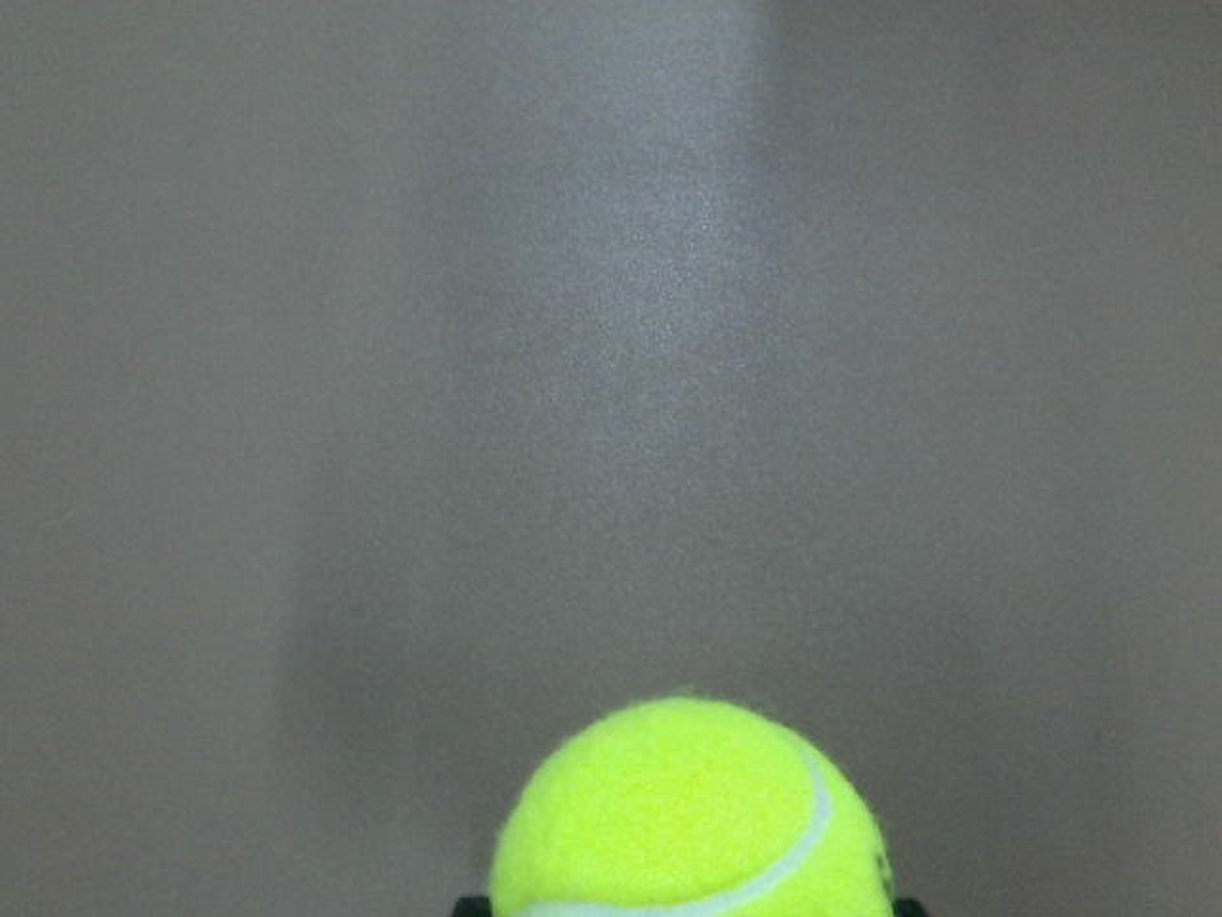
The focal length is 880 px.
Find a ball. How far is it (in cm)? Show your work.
Location: (684, 807)
Edge pixels: (516, 807), (865, 807)
Span in pixels = 865 - 516 = 349 px
Real span ≈ 5.3 cm
Distance = focal length * real span / span in pixels = 880 * 5.3 / 349 = 13.4 cm
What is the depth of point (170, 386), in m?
0.205
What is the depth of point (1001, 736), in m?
0.187
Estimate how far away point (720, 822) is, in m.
0.123
